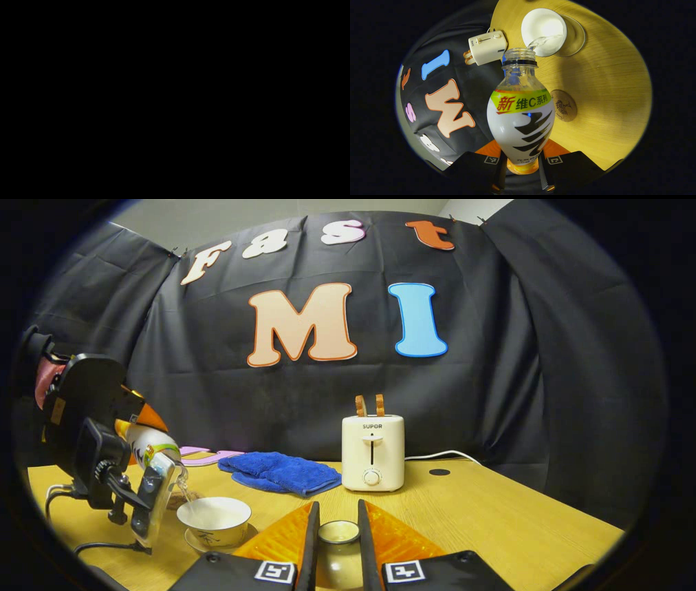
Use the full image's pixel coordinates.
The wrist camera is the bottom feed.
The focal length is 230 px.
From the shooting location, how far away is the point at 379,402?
505mm

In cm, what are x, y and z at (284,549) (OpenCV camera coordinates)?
(-2.8, 7.7, 7.2)

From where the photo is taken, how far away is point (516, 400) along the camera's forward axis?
1.977 ft

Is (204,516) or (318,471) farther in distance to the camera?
(318,471)

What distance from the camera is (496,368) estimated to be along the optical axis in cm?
63.0

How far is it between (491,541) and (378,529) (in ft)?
0.718

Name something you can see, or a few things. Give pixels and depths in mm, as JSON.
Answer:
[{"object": "lid", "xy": [338, 555], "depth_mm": 84}]

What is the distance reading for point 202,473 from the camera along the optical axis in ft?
1.566

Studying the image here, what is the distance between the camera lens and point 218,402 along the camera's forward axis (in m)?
0.773

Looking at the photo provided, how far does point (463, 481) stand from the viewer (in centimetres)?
42.3

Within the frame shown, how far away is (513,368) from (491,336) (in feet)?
0.495

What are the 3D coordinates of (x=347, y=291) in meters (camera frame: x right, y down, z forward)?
(0.000, -0.415, 0.696)

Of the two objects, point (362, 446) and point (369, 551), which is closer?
point (369, 551)

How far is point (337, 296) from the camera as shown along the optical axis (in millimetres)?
698

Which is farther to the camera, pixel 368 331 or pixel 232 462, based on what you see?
pixel 368 331

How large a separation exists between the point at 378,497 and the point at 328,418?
393mm

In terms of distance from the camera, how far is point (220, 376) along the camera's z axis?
0.770 meters

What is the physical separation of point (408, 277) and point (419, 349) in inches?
12.95
